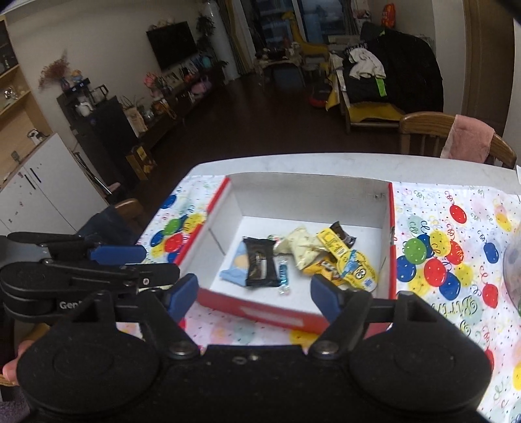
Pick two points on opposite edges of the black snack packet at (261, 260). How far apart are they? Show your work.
Physical size ≈ 7.7 cm
Opposite edges: (260, 239), (263, 286)
Apparent size = √((263 − 260)² + (286 − 239)²) = 47 px
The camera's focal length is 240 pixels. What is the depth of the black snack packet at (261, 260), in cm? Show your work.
Depth = focal length × physical size / apparent size = 240 × 7.7 / 47 = 39.3 cm
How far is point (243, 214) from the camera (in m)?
0.496
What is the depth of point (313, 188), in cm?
38.7
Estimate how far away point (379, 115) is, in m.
1.642
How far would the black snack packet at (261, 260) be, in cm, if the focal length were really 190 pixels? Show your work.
Depth = focal length × physical size / apparent size = 190 × 7.7 / 47 = 31.1 cm
